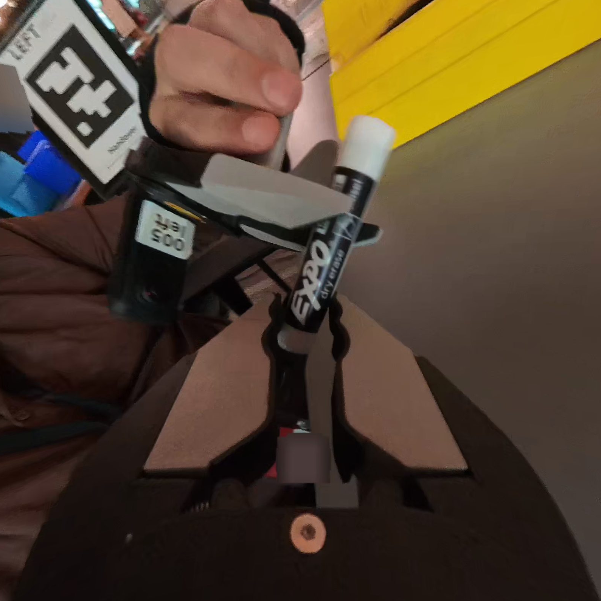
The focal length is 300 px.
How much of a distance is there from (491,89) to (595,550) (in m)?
0.363

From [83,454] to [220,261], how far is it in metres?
0.358

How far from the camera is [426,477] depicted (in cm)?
5.9

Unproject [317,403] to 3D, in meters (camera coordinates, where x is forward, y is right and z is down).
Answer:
(0.241, 0.014, 0.084)

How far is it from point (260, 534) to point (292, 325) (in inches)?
3.42

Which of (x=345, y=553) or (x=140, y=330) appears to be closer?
(x=345, y=553)

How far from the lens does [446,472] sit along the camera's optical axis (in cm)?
6.0

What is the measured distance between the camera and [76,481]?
2.31 inches

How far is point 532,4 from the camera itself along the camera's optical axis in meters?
0.252

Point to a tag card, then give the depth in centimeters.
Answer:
(77, 90), 65.7 centimeters

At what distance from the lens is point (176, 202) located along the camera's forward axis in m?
0.185

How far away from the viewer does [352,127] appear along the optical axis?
11.8cm

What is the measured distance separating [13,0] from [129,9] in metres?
3.522

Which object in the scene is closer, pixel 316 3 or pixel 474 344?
pixel 474 344

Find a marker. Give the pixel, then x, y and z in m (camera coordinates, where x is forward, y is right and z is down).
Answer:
(317, 275), at (0.123, 0.007, -0.009)

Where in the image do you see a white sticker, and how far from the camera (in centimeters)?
(164, 236), 21.9 centimeters

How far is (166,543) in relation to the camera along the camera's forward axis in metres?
0.046

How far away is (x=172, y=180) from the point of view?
142mm

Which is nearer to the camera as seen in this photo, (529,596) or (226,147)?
(529,596)

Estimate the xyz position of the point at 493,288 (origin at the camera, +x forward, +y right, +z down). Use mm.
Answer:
(214, 136, -8)
